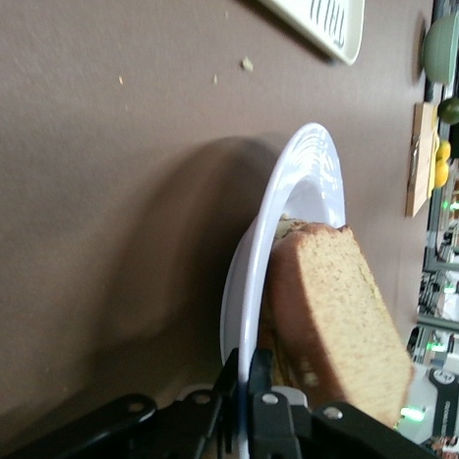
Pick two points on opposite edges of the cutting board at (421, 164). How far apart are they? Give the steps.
Actual span ≈ 23.9 cm
Edges: (417, 211), (428, 104)
Span in the image = √((428 - 417)² + (211 - 104)²) = 108 px
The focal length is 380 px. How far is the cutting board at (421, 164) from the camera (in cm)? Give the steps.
Distance from the camera = focal length · actual span / span in the image = 380 · 23.9 / 108 = 84.1 cm
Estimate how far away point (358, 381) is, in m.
0.16
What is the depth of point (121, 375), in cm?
15.5
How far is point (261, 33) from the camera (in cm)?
21.8
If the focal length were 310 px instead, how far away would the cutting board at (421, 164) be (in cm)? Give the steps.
Distance from the camera = focal length · actual span / span in the image = 310 · 23.9 / 108 = 68.6 cm
